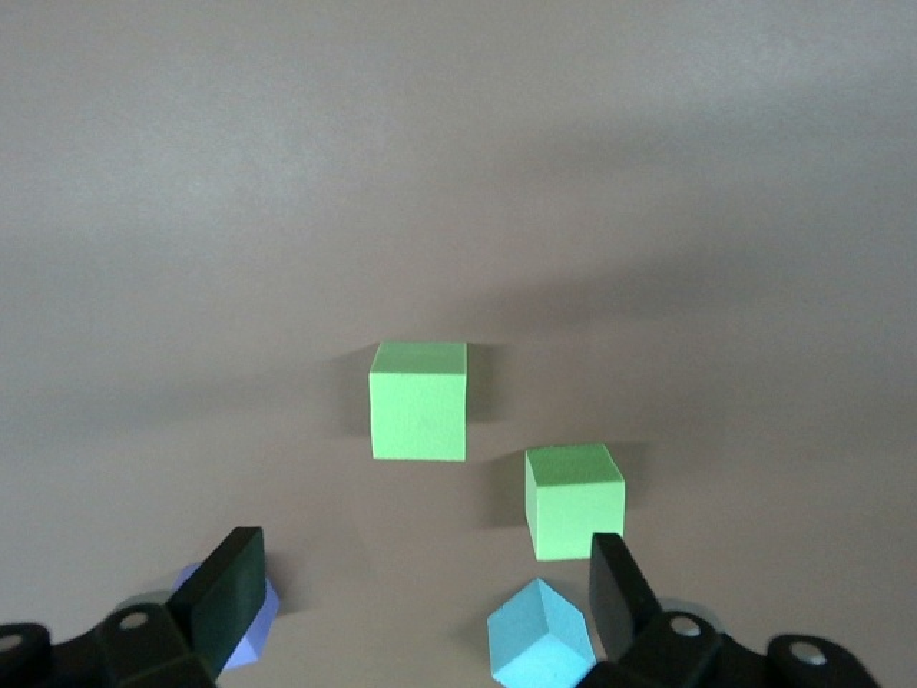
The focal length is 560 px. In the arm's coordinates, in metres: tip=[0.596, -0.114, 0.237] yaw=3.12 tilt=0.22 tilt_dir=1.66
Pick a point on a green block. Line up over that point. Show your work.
Green block: pixel (419, 379)
Spot straight below the gripper: (439, 335)
Offset right in the image ≈ -0.013 m
Offset up in the image ≈ -0.010 m
Image right, in the arm's axes = (cos(yaw), sin(yaw)) = (cos(3.12), sin(3.12)) = (-1.000, 0.022)
Image up, in the arm's axes = (-sin(yaw), cos(yaw)) = (-0.022, -1.000)
Move = offset right × image right + offset up × image up = -0.013 × (-1.000, 0.022) + (-0.010) × (-0.022, -1.000) = (0.013, 0.010) m
Target = tip + move = (0.596, -0.114) + (0.013, 0.010) = (0.609, -0.104) m
Length of the move = √(0.013² + 0.010²) = 0.016 m
Lined up already (within 0.02 m)? 0.016 < 0.02, so yes
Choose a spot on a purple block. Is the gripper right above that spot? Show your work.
Purple block: pixel (250, 652)
Spot straight below the gripper: (439, 335)
Offset right in the image ≈ -0.148 m
Offset up in the image ≈ -0.229 m
Image right, in the arm's axes = (cos(yaw), sin(yaw)) = (cos(3.12), sin(3.12)) = (-1.000, 0.022)
Image up, in the arm's axes = (-sin(yaw), cos(yaw)) = (-0.022, -1.000)
Move = offset right × image right + offset up × image up = -0.148 × (-1.000, 0.022) + (-0.229) × (-0.022, -1.000) = (0.153, 0.226) m
Target = tip + move = (0.596, -0.114) + (0.153, 0.226) = (0.749, 0.112) m
Length of the move = √(0.153² + 0.226²) = 0.273 m
Lined up (within 0.02 m)? 0.273 ≥ 0.02, so no
